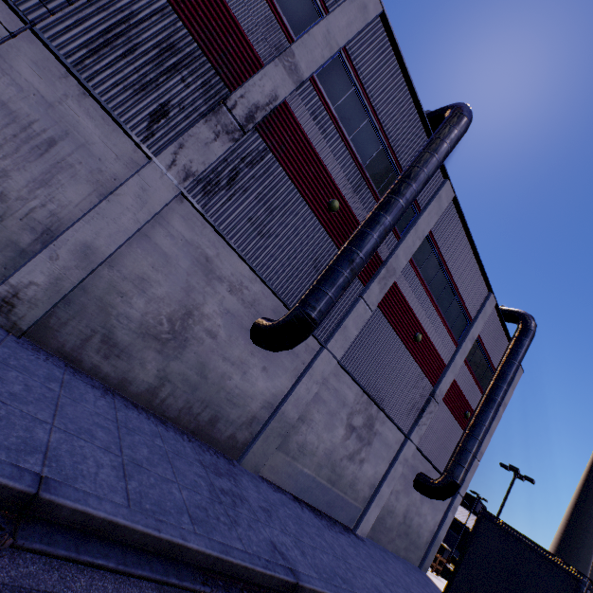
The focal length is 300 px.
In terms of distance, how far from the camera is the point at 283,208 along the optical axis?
9.86m

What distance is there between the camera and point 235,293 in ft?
30.6

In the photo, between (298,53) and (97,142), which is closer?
(97,142)

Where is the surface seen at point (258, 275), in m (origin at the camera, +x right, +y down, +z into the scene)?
(-1.19, -0.66, 9.43)

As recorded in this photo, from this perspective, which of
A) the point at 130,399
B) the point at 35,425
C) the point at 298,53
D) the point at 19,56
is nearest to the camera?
the point at 35,425

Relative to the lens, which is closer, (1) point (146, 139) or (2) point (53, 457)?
(2) point (53, 457)

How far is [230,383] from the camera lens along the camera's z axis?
31.5 feet

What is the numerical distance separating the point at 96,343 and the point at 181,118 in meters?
6.08

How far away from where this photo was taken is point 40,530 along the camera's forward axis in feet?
10.6

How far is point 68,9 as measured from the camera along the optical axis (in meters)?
6.43

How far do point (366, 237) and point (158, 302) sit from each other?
641 centimetres

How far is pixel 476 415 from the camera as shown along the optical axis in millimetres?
16676

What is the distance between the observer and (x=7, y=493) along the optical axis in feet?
10.5

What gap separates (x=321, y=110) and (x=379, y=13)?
4338 millimetres

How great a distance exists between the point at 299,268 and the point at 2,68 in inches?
324

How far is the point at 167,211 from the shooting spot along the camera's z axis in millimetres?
7969

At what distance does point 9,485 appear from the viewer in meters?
3.19

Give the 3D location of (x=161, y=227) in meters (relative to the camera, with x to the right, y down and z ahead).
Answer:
(-3.53, -1.79, 7.94)

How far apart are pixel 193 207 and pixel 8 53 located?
14.4 feet

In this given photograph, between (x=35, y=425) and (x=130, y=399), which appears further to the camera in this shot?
(x=130, y=399)

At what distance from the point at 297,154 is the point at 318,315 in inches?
210

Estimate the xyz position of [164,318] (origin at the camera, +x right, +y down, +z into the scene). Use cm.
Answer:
(-360, 61, 827)

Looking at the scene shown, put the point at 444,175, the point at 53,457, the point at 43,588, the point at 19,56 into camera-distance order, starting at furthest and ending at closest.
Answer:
the point at 444,175
the point at 19,56
the point at 53,457
the point at 43,588
